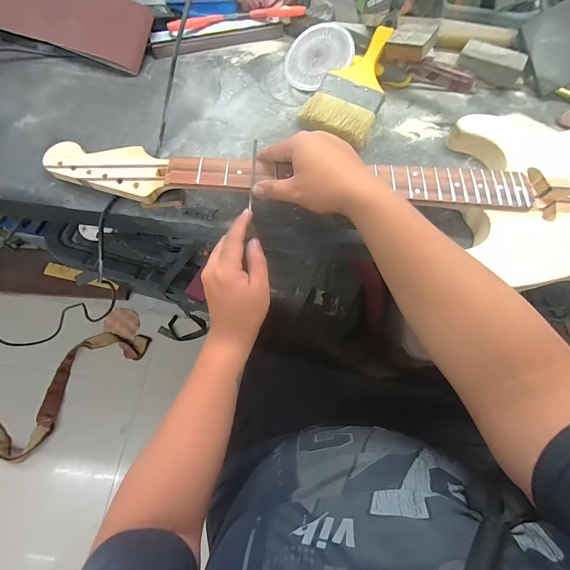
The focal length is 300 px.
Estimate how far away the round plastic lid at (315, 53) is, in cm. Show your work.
Opposite edges: (286, 80), (349, 32)
True size ≈ 13.2 cm
Apparent size = √((349 − 286)² + (80 − 32)²) = 79 px
Distance from the camera = focal length × true size / apparent size = 300 × 13.2 / 79 = 50.1 cm
